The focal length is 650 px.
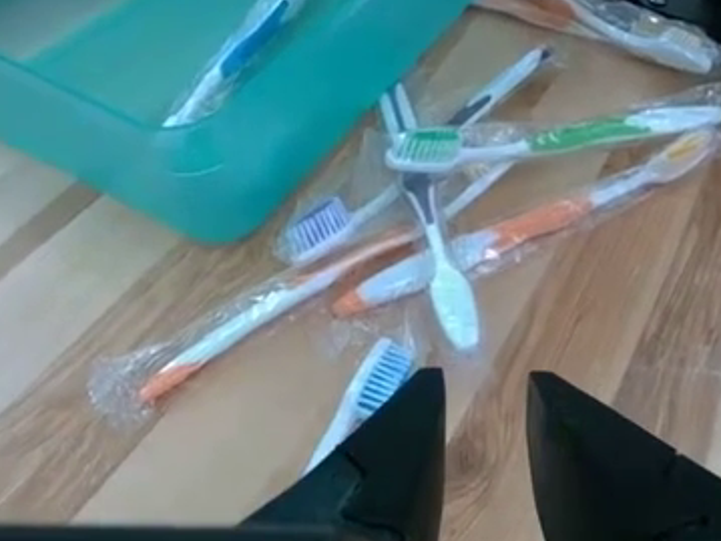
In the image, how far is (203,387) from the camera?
22.8 cm

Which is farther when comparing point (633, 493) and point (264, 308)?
point (264, 308)

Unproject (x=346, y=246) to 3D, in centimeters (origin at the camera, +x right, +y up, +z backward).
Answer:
(-0.5, 0.9, -25.9)

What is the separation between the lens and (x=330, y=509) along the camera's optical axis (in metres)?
0.062

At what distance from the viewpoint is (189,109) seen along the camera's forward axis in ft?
0.988

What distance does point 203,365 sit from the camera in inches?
9.18

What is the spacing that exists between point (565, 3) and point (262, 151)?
198mm

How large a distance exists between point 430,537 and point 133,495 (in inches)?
6.07

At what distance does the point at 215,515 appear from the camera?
0.202 metres

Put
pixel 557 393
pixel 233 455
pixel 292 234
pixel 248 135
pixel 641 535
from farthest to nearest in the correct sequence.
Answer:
pixel 292 234 > pixel 248 135 > pixel 233 455 > pixel 557 393 > pixel 641 535

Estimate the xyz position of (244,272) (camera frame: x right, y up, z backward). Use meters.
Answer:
(-0.044, -0.001, -0.258)

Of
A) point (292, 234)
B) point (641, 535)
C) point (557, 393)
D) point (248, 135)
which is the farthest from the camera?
point (292, 234)

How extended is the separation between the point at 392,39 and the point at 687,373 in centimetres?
18.9

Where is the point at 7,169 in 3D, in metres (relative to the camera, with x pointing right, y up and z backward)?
(-0.150, 0.043, -0.295)

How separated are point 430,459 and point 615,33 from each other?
12.35 inches

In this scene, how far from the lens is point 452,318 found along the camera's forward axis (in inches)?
8.55

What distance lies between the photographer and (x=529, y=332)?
23.8cm

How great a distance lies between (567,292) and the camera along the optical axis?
0.249m

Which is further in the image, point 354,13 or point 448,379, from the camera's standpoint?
point 354,13

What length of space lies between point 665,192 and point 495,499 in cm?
16.3

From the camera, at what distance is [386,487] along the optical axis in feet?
0.215

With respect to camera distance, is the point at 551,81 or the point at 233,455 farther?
the point at 551,81

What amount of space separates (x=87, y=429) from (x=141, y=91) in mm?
171
